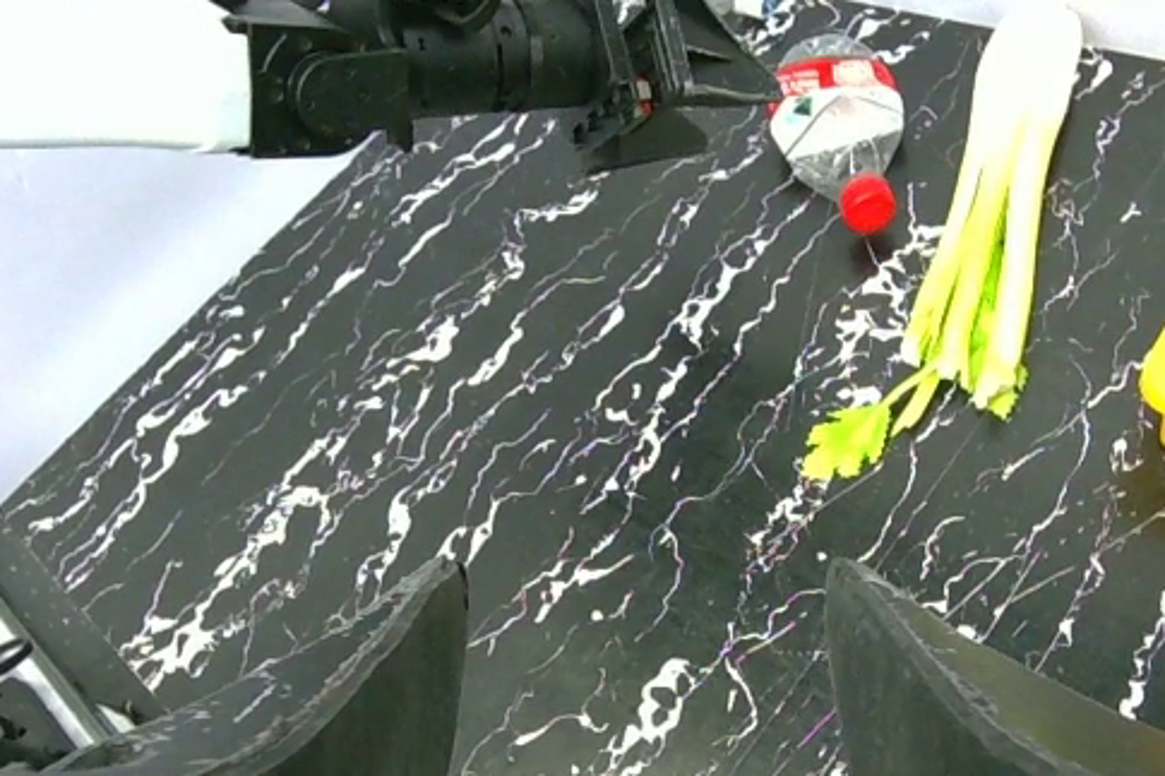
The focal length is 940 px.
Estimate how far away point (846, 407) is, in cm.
54.0
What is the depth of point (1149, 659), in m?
0.424
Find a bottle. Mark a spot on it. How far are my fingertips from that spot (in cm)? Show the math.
Where the fingertips would meet: pixel (649, 589), depth ~ 14.9 cm
Bottle: pixel (834, 126), depth ~ 61.1 cm
Ahead = object depth - fingertip depth = 61.1 - 14.9 = 46.2 cm
Right of the fingertips ~ 11.5 cm
Down from the fingertips ~ -24.1 cm
Distance = sqrt(ahead**2 + right**2 + down**2) = sqrt(46.2**2 + 11.5**2 + (-24.1)**2) = 53.4 cm
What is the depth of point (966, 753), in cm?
8.3
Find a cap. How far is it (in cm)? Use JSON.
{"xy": [868, 203], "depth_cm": 57.0}
